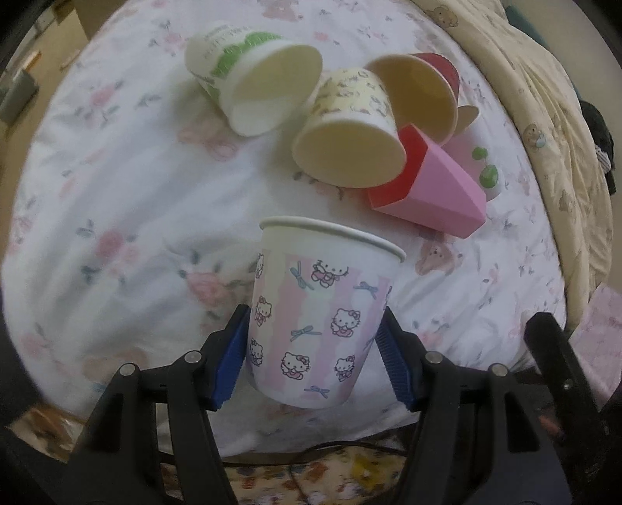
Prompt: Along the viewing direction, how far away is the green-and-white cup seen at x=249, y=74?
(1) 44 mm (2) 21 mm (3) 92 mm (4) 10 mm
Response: 3

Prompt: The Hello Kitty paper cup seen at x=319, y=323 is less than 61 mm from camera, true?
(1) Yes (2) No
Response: 2

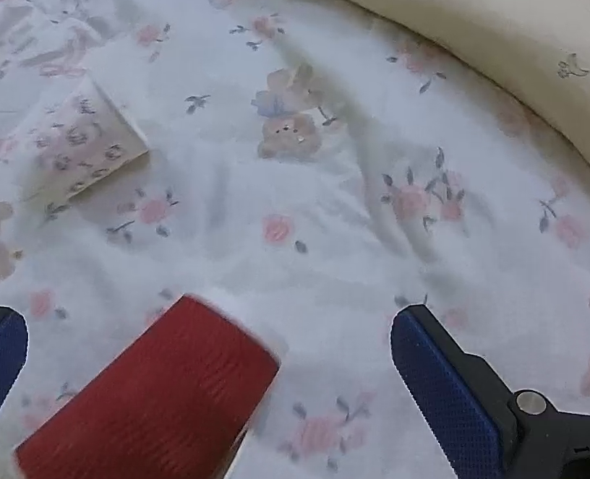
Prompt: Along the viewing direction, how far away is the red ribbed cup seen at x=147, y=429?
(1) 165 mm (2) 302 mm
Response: 1

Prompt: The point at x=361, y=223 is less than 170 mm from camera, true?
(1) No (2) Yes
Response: 1

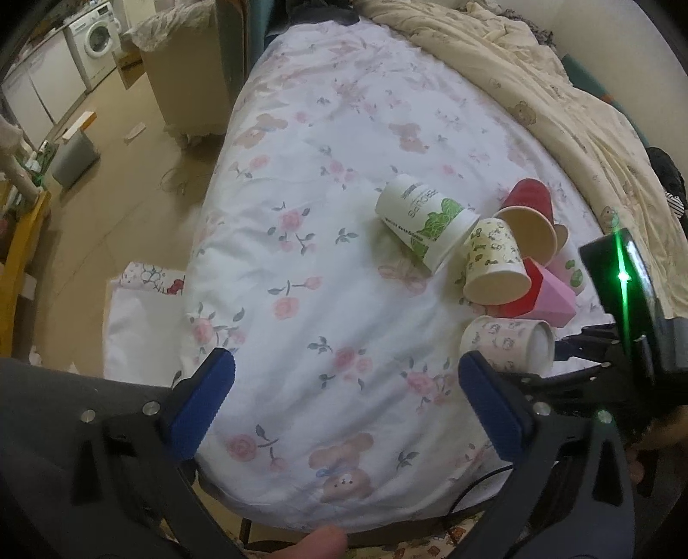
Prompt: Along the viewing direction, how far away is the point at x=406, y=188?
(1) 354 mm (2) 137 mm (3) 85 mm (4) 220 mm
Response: 4

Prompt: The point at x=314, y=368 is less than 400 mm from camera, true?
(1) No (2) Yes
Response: 2

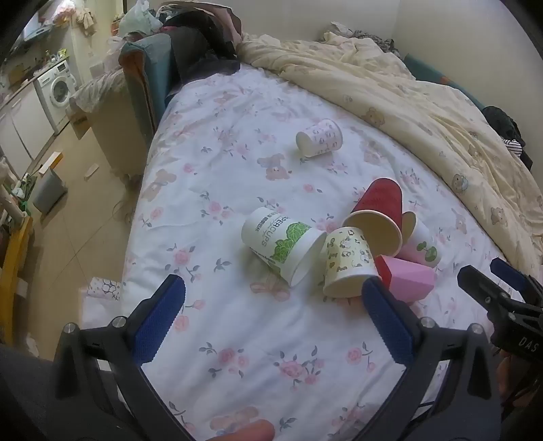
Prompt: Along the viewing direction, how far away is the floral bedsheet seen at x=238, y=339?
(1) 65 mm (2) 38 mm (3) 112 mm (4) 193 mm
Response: 4

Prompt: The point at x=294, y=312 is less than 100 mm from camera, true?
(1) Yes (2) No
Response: 2

